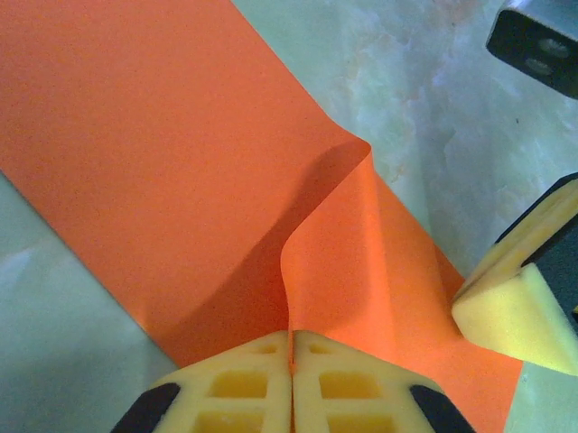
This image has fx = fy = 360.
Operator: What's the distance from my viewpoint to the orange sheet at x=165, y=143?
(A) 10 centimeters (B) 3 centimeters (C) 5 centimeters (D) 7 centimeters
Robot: (A)
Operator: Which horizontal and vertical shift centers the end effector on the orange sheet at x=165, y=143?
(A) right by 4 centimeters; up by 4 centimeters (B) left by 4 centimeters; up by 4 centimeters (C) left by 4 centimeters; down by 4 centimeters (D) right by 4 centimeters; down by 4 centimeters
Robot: (B)
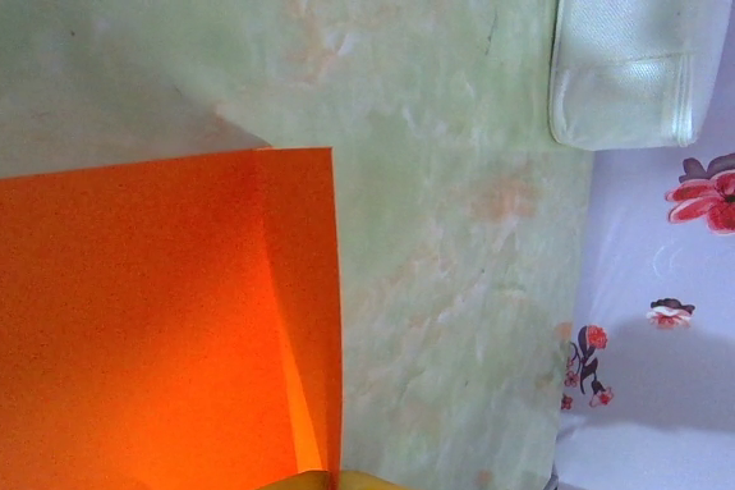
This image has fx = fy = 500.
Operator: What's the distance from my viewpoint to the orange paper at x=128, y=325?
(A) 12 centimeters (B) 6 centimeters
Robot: (A)
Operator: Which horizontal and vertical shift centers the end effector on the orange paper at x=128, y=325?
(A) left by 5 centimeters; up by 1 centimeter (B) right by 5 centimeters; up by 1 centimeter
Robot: (A)
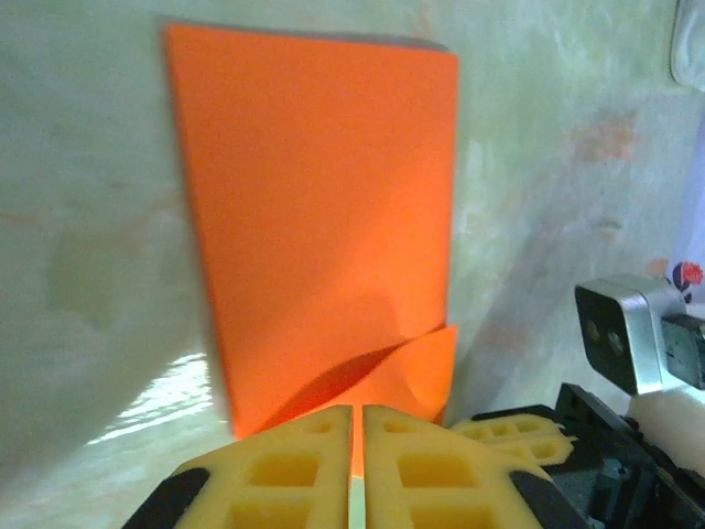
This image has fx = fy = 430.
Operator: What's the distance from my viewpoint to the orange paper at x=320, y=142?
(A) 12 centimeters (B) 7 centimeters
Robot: (A)
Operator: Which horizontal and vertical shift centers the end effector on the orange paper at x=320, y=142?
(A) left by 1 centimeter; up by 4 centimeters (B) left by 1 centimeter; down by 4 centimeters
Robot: (A)
